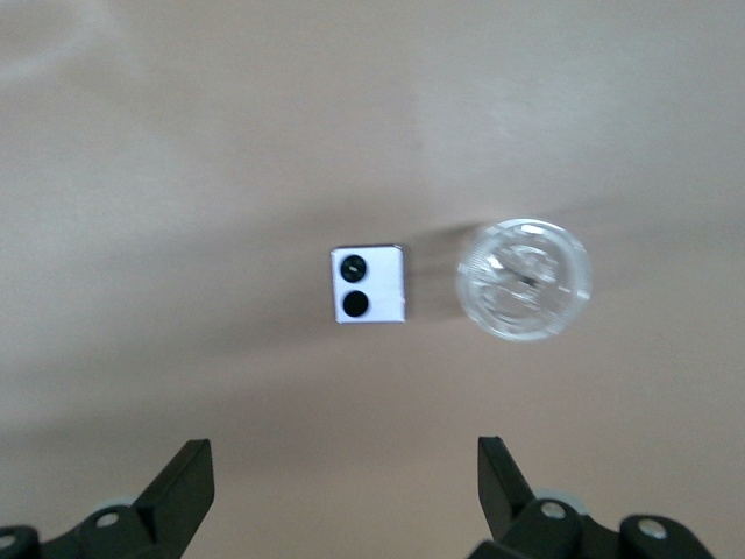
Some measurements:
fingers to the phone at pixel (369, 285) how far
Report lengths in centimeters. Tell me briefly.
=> From the end effector fingertips to the phone at pixel (369, 285) it is 33.5 centimeters.
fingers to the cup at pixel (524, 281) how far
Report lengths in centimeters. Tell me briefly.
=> From the end effector fingertips to the cup at pixel (524, 281) it is 23.1 centimeters.
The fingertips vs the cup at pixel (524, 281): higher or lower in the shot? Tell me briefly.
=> The fingertips are lower in the shot.
